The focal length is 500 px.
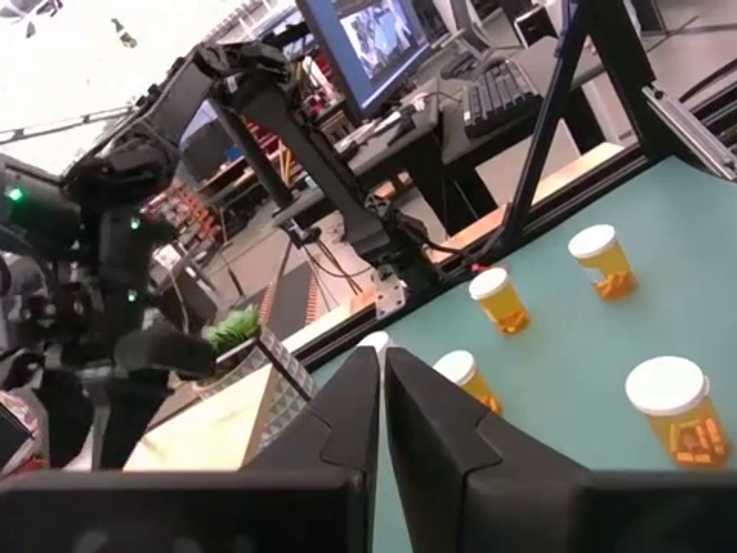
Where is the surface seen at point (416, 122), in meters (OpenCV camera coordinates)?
(0.105, -0.344, 1.119)

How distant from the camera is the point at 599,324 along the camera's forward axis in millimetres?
503

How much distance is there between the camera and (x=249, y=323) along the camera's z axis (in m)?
0.67

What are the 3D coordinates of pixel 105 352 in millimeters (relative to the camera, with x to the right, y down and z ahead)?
(-186, 54, 338)

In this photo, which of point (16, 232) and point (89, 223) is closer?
point (16, 232)

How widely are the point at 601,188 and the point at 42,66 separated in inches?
176.13

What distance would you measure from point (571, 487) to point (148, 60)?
4.81 metres

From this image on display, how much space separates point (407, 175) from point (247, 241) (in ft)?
12.15

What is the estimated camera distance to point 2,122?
3678mm

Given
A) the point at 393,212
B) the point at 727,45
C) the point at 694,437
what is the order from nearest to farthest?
the point at 694,437 → the point at 393,212 → the point at 727,45

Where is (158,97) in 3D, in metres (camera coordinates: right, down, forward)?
(-0.197, -0.168, 0.454)

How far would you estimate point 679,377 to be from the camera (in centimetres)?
32.5

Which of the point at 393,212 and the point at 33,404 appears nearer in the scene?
the point at 33,404

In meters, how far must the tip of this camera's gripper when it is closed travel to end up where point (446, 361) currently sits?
0.39

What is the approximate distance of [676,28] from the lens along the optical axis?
11.819 feet

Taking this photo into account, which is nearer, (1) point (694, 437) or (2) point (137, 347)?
(2) point (137, 347)

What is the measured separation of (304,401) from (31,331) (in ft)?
1.04

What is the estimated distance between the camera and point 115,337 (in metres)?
0.35

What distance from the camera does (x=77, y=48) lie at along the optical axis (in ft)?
12.60

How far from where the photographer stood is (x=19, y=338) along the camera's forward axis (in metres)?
0.29

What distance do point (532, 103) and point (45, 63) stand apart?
4196 millimetres

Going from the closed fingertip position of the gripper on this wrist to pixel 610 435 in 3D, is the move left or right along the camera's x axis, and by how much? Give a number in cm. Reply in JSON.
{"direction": "right", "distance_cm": 18.5}

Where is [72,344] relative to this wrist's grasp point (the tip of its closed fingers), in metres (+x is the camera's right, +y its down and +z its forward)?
(-0.210, 0.028, 0.224)

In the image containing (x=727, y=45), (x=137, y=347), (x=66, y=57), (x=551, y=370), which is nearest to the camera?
(x=137, y=347)

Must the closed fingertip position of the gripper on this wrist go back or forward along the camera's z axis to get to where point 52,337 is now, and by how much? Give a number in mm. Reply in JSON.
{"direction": "forward", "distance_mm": 204}

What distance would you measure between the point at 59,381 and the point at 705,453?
454mm

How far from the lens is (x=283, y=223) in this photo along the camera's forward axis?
126.8cm
